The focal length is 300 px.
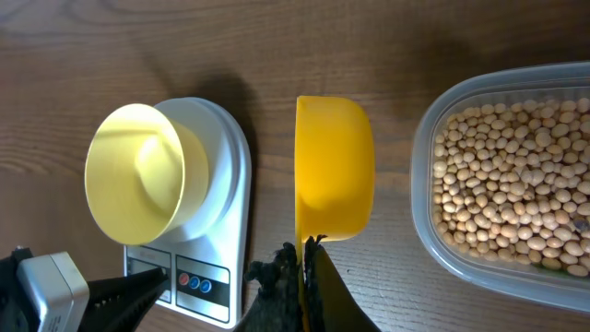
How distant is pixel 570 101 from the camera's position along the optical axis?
16.2 cm

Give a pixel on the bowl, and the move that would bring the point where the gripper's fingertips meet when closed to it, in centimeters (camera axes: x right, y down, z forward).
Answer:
(139,175), offset (-15.3, -2.3, 20.5)

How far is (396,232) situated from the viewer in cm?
24.2

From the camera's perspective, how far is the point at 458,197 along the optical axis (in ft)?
0.581

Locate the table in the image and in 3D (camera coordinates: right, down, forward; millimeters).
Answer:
[369, 46], at (67, -103, 261)

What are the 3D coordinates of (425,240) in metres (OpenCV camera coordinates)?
(0.076, 0.043, 0.169)

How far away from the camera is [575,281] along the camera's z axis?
14.9cm

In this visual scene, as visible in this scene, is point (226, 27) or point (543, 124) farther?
point (226, 27)

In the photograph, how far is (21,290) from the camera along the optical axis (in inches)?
6.87

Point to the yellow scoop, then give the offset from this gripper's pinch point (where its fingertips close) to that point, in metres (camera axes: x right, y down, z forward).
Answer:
(336, 166), offset (0.015, -0.034, 0.006)

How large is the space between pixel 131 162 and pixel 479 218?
0.296m

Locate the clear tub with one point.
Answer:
[423, 157]

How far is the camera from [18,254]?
0.614ft

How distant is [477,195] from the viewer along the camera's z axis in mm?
175

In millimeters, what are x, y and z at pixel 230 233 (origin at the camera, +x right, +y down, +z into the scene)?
(-57, 64, 277)

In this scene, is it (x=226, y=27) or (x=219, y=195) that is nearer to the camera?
(x=219, y=195)

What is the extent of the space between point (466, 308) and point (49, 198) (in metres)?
0.530

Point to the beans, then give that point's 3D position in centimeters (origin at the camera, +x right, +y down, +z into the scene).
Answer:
(516,175), at (12.8, 0.6, 16.9)

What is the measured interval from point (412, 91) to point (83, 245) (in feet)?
1.438

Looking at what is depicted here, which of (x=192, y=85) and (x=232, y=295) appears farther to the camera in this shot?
(x=192, y=85)

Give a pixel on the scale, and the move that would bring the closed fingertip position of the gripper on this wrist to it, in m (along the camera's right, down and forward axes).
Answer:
(231, 157), offset (-0.054, -0.041, 0.174)

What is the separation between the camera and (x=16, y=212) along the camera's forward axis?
463 millimetres

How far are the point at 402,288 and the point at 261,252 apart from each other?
0.129m
